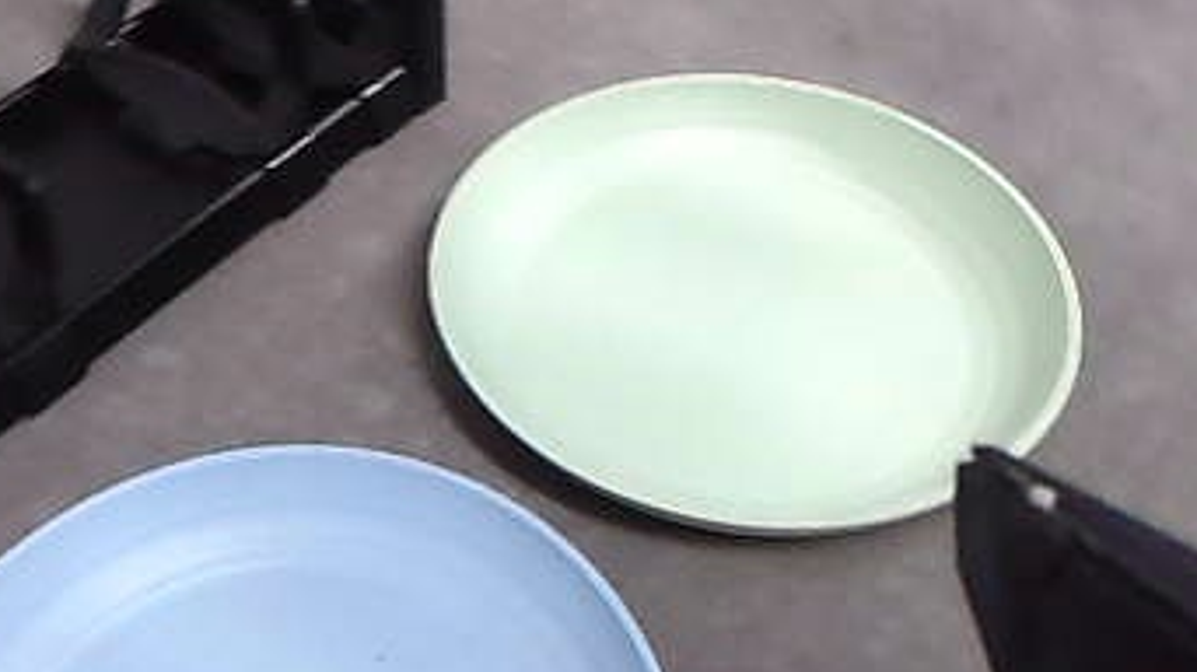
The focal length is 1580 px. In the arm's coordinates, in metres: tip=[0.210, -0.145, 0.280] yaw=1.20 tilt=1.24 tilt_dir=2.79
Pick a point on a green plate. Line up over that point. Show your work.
Green plate: pixel (754, 299)
Spot straight below the gripper: below the picture
Offset right in the picture ≈ 0.095 m
Offset up in the picture ≈ 0.293 m
Picture right, in the arm's axes = (cos(yaw), sin(yaw)) = (cos(1.20), sin(1.20)) = (0.362, 0.932)
Picture up, in the arm's axes = (-sin(yaw), cos(yaw)) = (-0.932, 0.362)
Move = offset right · picture right + offset up · picture up = 0.095 · (0.362, 0.932) + 0.293 · (-0.932, 0.362) = (-0.239, 0.195) m
Goal = tip + move = (0.210, -0.145) + (-0.239, 0.195) = (-0.029, 0.050) m
Length of the move = √((-0.239)² + 0.195²) = 0.308 m
Lined up already (within 0.02 m)? 0.308 ≥ 0.02, so no
